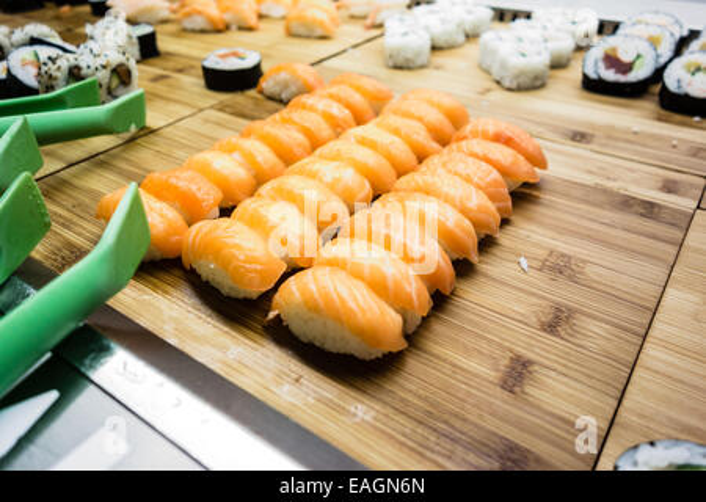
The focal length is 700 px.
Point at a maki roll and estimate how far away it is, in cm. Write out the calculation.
Position in the image: (620, 66)
Opposite edges: (584, 76), (656, 55)
Size in the image = sqrt((656 - 584)**2 + (76 - 55)**2) = 75 px
True size ~ 5.3 cm
Distance = focal length * true size / size in the image = 700 * 5.3 / 75 = 49.5 cm
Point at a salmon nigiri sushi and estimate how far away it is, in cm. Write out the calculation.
Position in the image: (338, 314)
Opposite edges: (280, 289), (405, 342)
Size in the image = sqrt((405 - 280)**2 + (342 - 289)**2) = 136 px
True size ~ 5.5 cm
Distance = focal length * true size / size in the image = 700 * 5.5 / 136 = 28.3 cm
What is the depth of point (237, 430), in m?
0.25
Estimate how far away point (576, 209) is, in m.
0.37
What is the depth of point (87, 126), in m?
0.36
